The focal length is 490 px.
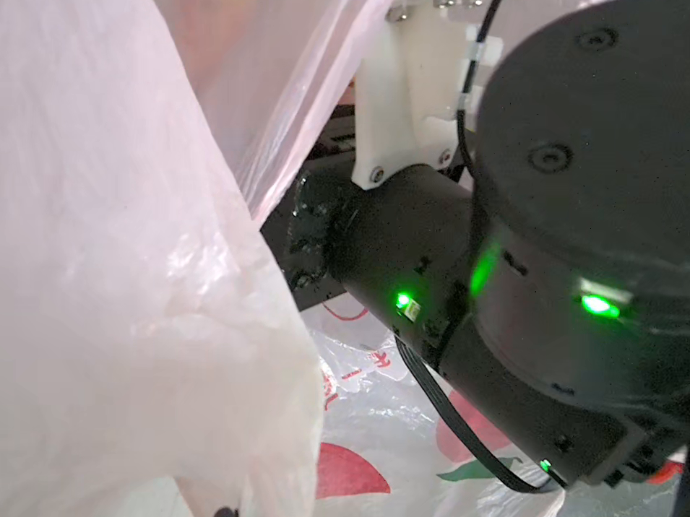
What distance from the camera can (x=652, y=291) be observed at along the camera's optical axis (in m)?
0.08

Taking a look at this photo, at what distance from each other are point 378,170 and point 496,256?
74mm

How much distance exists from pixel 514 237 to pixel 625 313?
20 millimetres

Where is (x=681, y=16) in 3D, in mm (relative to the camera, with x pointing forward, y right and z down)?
(100, 57, -40)

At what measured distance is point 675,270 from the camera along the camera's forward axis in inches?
3.16

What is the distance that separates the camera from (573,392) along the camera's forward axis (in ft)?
0.39

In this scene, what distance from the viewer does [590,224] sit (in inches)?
3.33

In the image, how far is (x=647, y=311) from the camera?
89mm

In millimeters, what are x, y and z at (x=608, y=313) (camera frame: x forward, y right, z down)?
(93, 43, 9)

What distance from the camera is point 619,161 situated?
8.9 centimetres

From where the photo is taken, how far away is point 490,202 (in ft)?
0.31

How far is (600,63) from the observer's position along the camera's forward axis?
0.10 m

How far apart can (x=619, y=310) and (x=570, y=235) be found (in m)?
0.02

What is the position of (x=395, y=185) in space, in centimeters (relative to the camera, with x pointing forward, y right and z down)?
(17.4, 1.5, -2.4)

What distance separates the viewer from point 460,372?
0.16 metres
